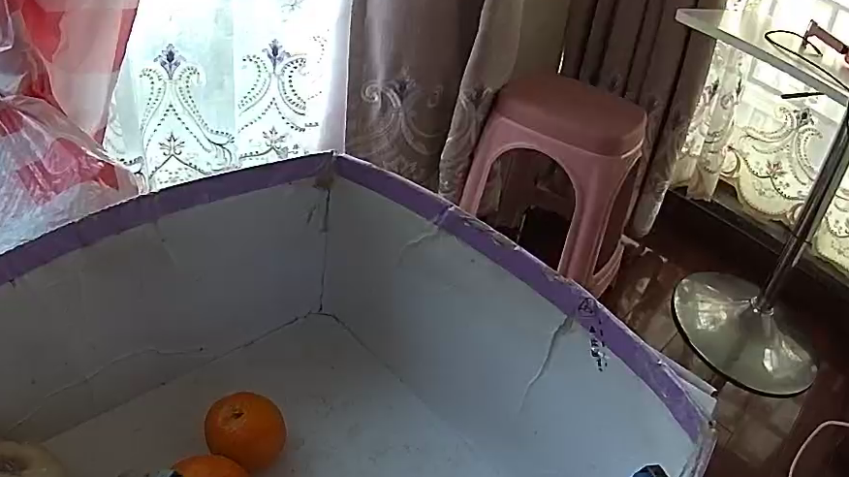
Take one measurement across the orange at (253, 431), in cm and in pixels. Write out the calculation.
Real size ≈ 4.1 cm
Opposite edges: (208, 410), (283, 446)
Size in the image = √((283 - 208)² + (446 - 410)²) = 83 px
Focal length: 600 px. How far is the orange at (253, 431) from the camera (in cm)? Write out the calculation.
Distance from the camera = focal length · real size / size in the image = 600 · 4.1 / 83 = 29.6 cm
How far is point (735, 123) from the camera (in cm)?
142.2
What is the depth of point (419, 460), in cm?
30.5
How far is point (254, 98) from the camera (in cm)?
107.3
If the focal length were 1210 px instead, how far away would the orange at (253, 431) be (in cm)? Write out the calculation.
Distance from the camera = focal length · real size / size in the image = 1210 · 4.1 / 83 = 59.8 cm
